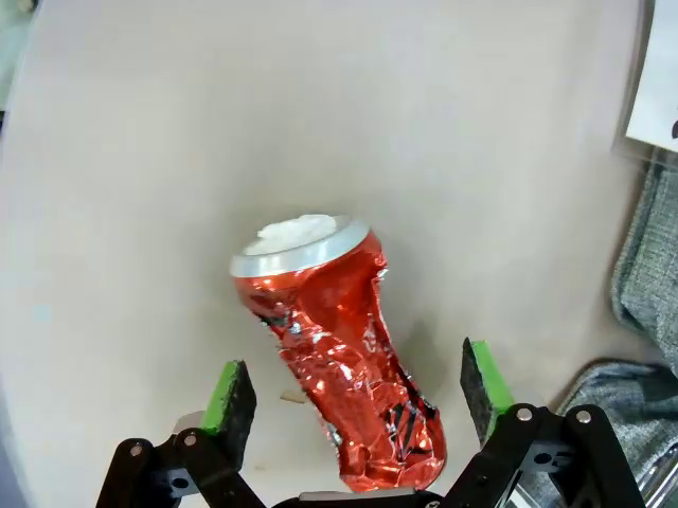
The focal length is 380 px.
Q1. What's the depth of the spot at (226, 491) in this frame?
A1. 74 millimetres

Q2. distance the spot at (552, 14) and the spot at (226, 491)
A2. 226 millimetres

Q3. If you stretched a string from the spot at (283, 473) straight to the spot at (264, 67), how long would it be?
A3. 214 millimetres

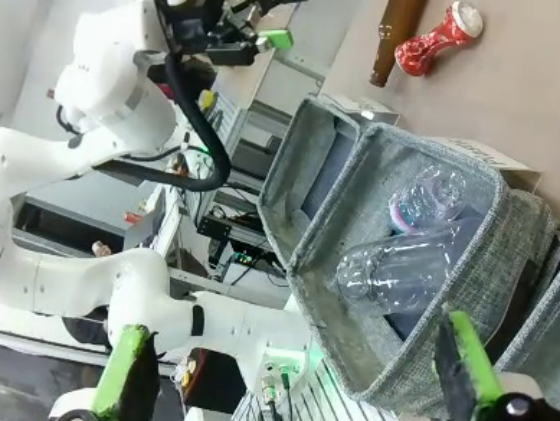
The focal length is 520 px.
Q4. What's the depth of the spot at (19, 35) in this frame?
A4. 4177 millimetres

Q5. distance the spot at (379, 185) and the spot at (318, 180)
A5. 275 millimetres

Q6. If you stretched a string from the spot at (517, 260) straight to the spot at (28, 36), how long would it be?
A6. 5049 millimetres

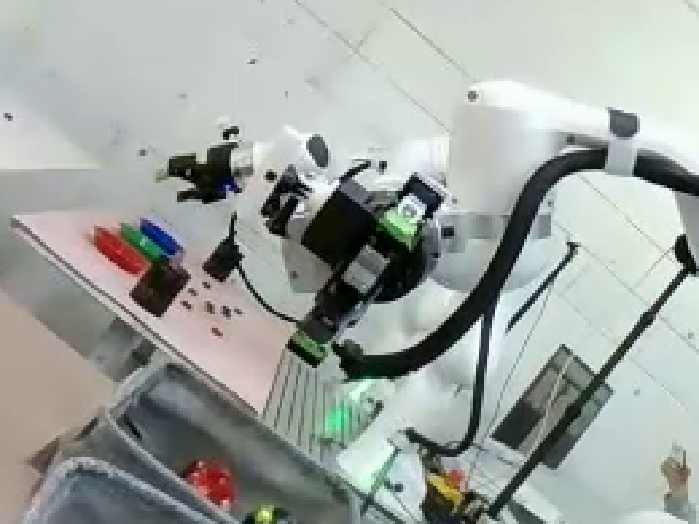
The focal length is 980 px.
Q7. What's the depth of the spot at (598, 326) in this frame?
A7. 3188 millimetres

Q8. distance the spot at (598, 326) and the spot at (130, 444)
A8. 2747 millimetres

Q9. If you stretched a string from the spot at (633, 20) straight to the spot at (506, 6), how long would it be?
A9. 455 millimetres

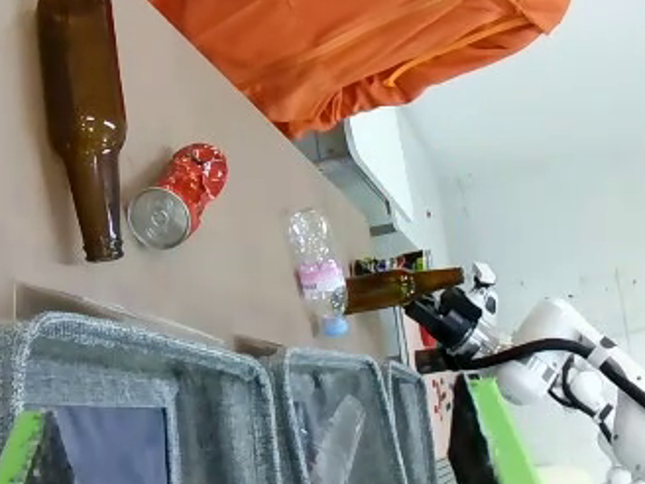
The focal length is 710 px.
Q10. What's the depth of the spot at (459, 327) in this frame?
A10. 1115 millimetres

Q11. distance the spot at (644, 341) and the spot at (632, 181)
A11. 863 millimetres

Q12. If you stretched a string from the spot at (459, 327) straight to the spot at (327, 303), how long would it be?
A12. 274 millimetres

